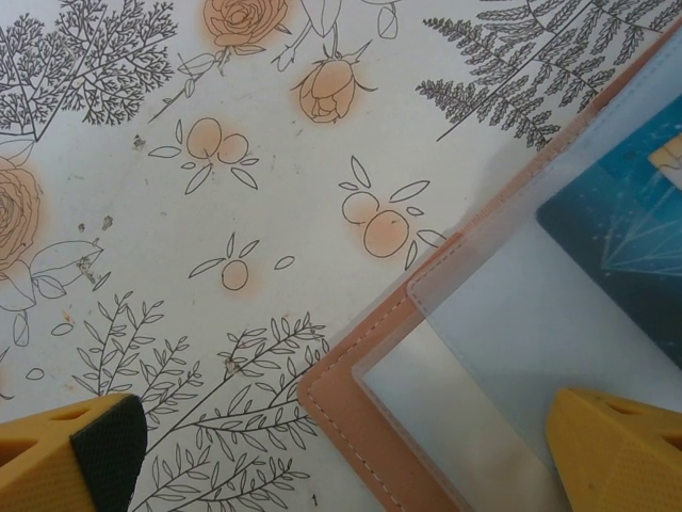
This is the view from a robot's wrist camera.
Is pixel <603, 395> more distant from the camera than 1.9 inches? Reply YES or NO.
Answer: YES
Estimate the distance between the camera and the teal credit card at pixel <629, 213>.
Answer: approx. 3.8 inches
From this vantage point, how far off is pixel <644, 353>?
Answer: approx. 3.7 inches
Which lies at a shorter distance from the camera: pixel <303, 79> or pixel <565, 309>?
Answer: pixel <565, 309>
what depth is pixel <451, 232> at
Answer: approx. 4.2 inches
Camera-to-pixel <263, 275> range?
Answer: approx. 4.5 inches
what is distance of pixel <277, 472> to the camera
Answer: approx. 4.3 inches
